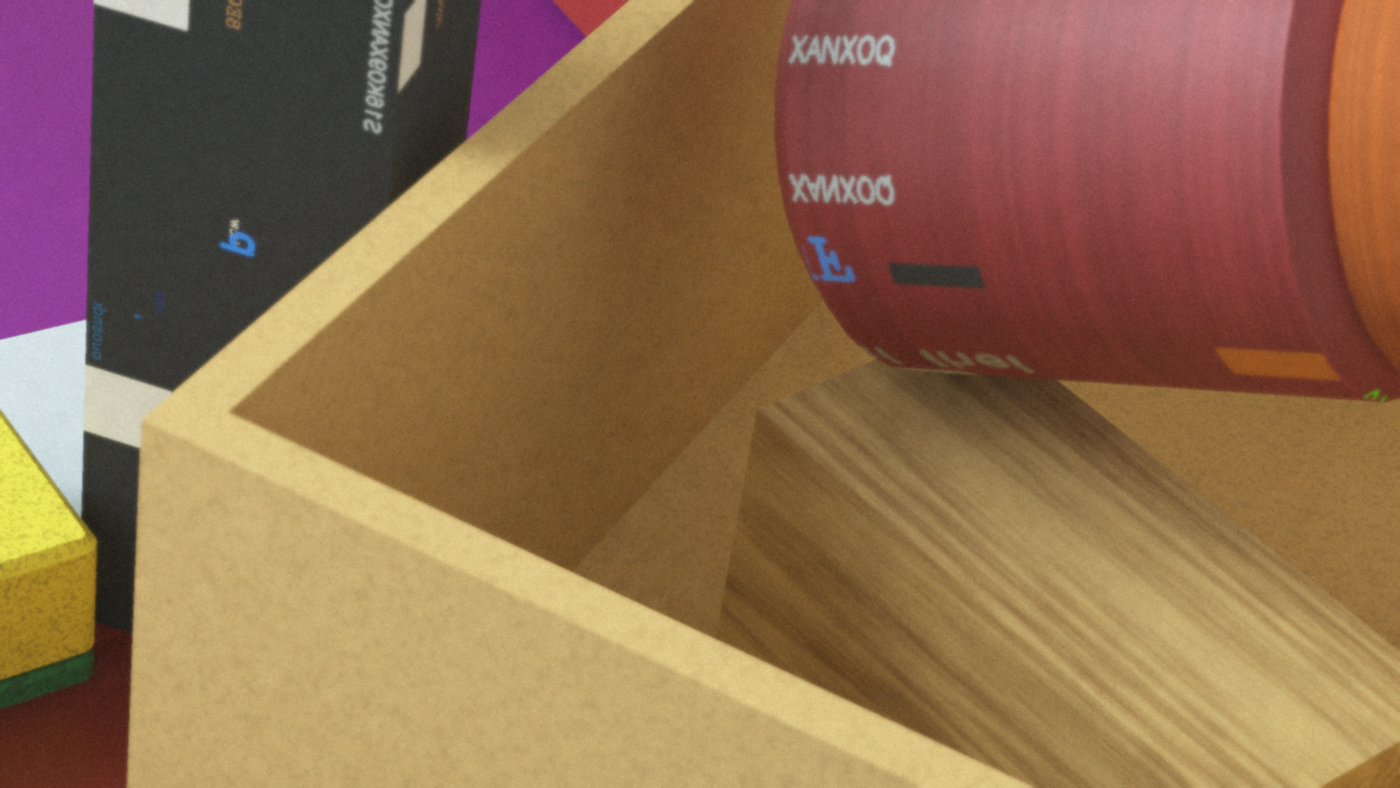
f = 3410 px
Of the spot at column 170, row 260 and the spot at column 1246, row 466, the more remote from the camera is the spot at column 1246, row 466.
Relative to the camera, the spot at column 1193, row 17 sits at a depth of 493 mm.
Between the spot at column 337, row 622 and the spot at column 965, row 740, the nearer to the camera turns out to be the spot at column 337, row 622.
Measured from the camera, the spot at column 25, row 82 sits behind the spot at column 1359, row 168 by 1782 mm.
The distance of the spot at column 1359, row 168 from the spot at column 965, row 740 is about 120 mm.
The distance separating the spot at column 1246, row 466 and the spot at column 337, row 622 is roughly 266 mm.
